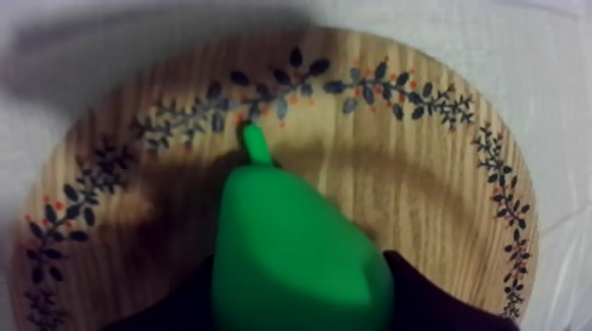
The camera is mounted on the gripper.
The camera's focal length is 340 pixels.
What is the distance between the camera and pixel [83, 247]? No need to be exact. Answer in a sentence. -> It's roughly 12cm from the lens.
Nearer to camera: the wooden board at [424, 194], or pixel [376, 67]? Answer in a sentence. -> Pixel [376, 67] is closer to the camera.
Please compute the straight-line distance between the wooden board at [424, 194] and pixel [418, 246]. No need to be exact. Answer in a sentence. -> My estimate is 3cm.
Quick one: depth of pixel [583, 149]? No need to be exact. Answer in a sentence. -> Pixel [583, 149] sits about 21cm away.
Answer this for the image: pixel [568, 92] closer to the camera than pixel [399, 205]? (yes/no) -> no
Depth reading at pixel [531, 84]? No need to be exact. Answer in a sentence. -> The camera is 18cm from pixel [531, 84].
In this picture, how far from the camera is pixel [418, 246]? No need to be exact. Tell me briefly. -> Looks like 17cm.
